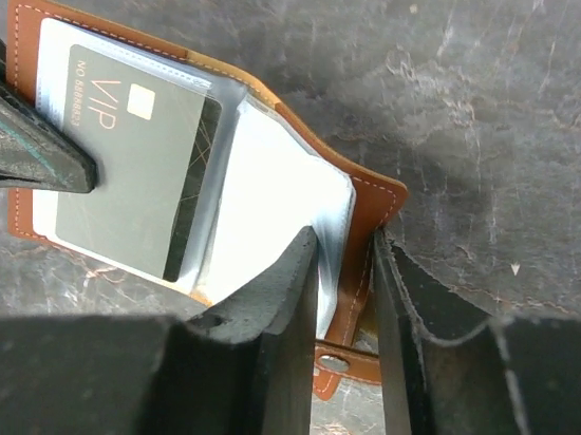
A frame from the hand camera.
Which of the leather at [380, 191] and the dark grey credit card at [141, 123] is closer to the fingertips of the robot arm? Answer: the leather
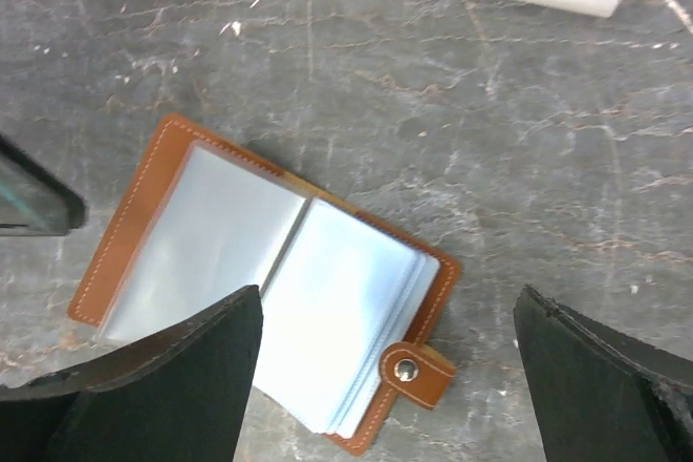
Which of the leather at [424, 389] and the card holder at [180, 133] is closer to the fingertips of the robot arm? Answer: the leather
